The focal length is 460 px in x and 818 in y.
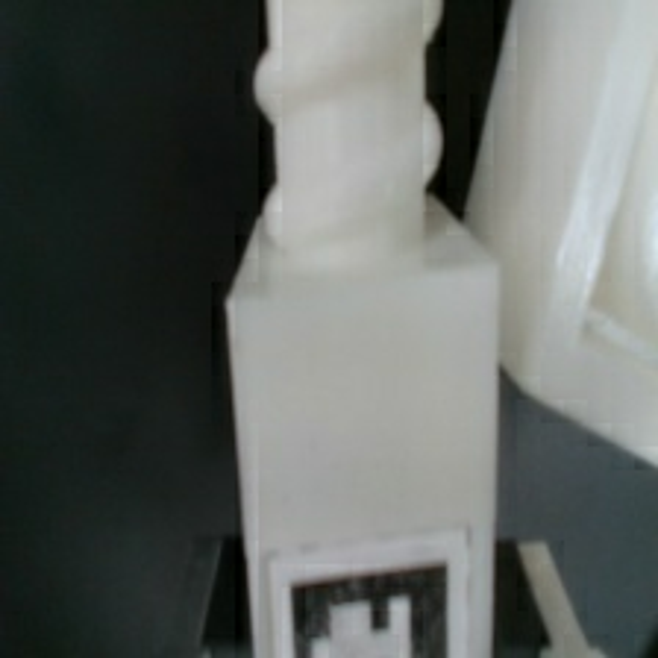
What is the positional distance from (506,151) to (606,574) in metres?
0.070

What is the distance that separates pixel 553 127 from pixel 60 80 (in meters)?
0.080

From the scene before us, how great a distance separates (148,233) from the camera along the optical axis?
8.6 cm

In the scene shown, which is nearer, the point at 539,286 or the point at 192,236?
the point at 539,286

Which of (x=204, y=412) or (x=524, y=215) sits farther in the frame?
(x=204, y=412)

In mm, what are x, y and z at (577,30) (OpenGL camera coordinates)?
(34, 23, -65)

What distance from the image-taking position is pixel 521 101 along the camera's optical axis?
7.8cm

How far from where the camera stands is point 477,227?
8.6cm

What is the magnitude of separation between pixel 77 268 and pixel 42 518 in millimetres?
30

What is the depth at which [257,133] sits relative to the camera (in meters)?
0.086

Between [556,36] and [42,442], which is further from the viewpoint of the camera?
[42,442]

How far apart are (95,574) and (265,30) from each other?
0.231 feet

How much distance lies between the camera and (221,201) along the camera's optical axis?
0.286ft

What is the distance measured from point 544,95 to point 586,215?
0.014 metres

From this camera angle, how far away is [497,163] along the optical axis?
0.270 feet

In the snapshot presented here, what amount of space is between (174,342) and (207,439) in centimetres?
1.3

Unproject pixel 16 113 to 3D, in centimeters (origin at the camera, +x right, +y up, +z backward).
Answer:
(-5.5, 2.1, -8.0)

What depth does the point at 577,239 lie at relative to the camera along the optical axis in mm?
63

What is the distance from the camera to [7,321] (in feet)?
0.282

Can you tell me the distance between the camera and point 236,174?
0.284 feet

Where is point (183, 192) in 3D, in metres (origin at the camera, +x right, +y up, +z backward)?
(-0.028, 0.014, -0.086)
